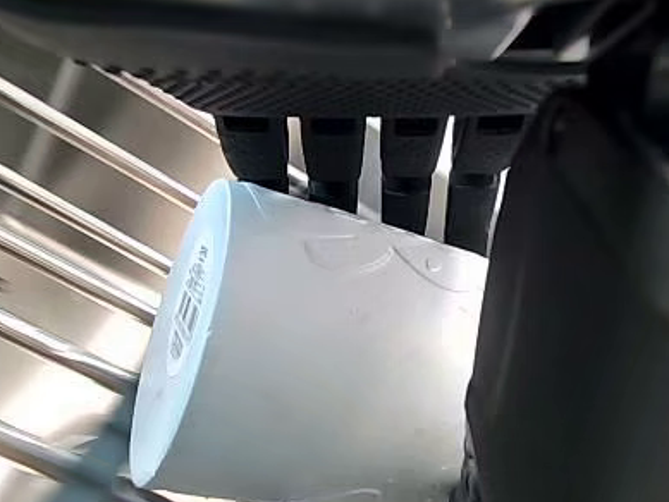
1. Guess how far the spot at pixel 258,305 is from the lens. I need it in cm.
~8.5 cm
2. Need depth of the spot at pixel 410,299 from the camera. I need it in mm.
~92 mm
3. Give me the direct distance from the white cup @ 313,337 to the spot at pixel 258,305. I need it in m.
~0.011 m
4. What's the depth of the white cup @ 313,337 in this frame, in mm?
~85 mm
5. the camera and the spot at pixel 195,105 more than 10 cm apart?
no
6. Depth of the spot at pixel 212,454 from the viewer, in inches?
~3.3 in
